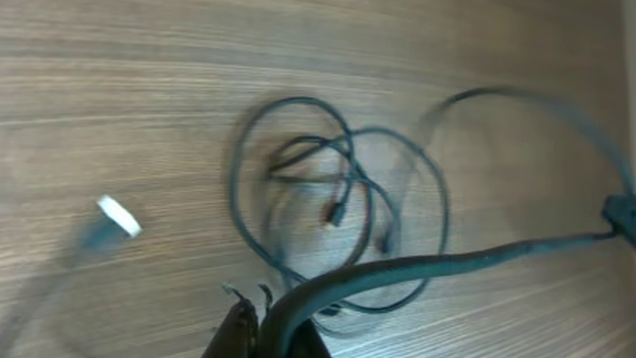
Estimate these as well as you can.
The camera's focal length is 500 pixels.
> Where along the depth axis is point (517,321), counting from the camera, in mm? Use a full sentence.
The z-distance from the camera to point (517,321) is 677 mm.
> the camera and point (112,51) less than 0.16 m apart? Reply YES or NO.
NO.
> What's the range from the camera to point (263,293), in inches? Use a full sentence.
The depth of point (263,293) is 17.5 in.
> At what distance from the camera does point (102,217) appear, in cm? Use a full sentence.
From the lens, point (102,217) is about 35.8 cm away.
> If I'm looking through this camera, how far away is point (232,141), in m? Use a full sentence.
Point (232,141) sits 0.423 m from the camera.
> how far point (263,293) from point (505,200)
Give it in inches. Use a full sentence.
Point (505,200) lies at a distance from point (263,293) of about 14.3 in.
